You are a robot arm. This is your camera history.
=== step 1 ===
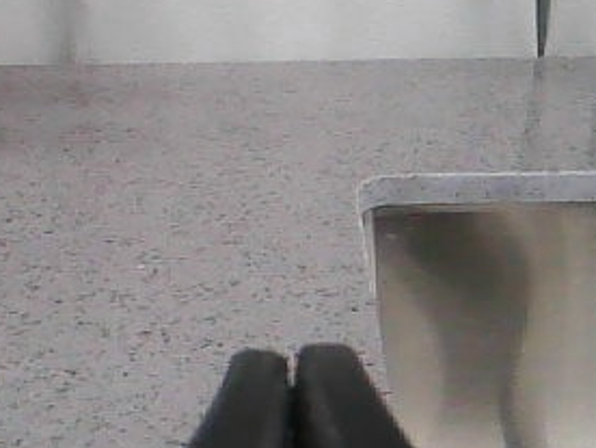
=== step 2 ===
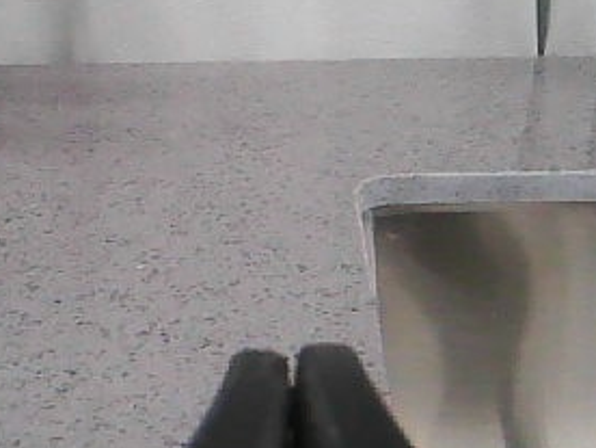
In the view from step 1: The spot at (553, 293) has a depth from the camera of 0.509 m.
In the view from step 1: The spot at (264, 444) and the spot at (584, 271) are 0.446 m apart.
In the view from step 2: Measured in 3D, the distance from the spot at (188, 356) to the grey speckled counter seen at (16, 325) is 0.067 m.
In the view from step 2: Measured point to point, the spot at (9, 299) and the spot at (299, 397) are 0.314 m apart.
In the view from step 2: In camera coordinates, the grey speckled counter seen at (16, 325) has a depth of 0.381 m.
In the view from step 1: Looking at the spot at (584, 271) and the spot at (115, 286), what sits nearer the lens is the spot at (115, 286).
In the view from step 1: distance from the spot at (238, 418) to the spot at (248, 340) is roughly 0.274 m
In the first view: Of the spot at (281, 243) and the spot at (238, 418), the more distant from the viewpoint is the spot at (281, 243).
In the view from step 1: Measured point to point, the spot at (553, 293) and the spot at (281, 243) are 0.149 m apart.
